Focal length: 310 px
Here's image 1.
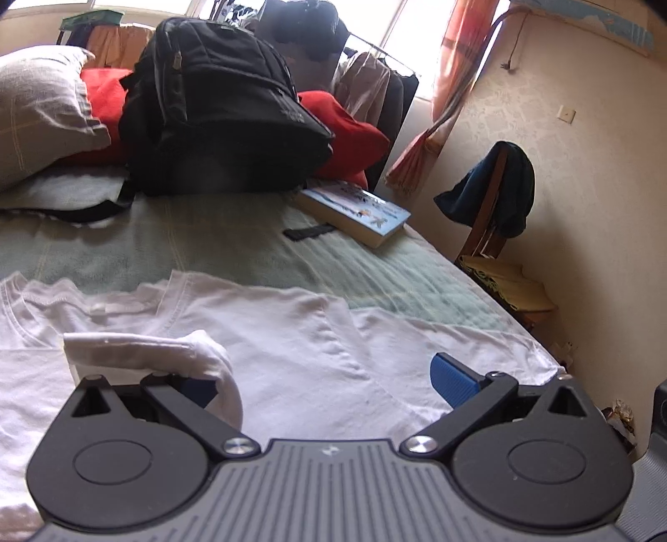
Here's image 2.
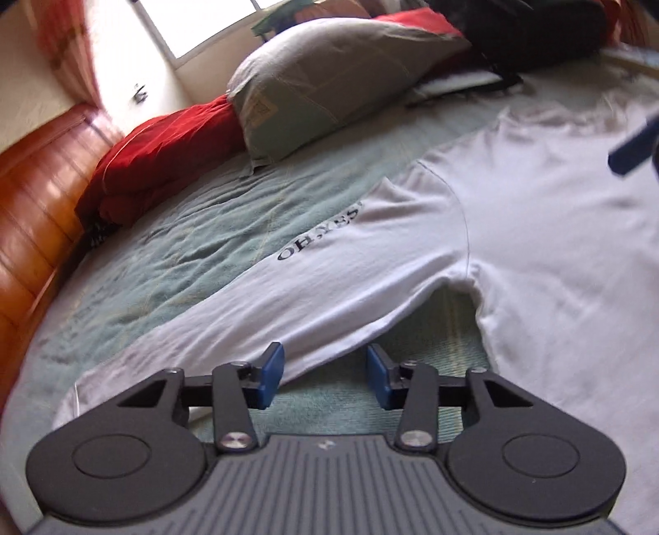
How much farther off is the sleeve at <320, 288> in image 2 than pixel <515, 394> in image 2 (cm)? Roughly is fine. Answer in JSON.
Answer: {"answer_cm": 14}
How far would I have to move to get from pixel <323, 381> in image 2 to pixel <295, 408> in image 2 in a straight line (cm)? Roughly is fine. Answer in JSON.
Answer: {"answer_cm": 2}
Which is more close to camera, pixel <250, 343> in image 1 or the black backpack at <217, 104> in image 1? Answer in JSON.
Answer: {"answer": "pixel <250, 343> in image 1"}
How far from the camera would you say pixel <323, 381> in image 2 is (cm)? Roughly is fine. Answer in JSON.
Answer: {"answer_cm": 16}
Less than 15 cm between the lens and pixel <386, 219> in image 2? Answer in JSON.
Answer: {"answer": false}
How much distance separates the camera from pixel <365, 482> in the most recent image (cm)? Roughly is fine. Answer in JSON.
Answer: {"answer_cm": 5}
